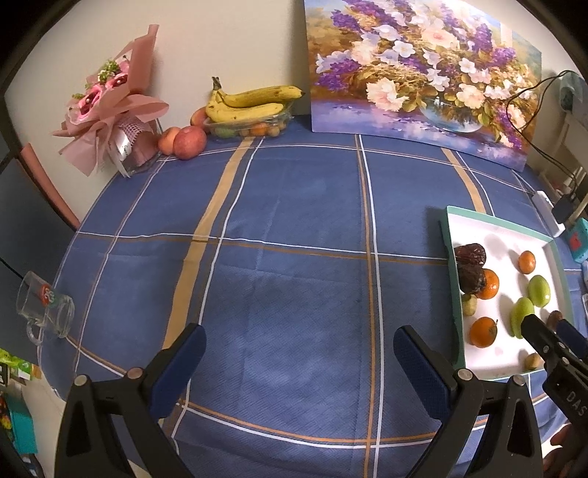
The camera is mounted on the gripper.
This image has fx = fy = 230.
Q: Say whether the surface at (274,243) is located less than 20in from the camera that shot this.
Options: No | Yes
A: Yes
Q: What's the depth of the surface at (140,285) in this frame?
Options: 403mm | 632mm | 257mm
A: 257mm
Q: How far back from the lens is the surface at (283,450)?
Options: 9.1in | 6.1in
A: 6.1in
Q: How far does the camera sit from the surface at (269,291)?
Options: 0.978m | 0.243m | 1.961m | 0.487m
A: 0.243m
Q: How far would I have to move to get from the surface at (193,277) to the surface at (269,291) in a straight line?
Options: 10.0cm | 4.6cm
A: 10.0cm
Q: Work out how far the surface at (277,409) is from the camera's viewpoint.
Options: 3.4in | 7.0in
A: 7.0in
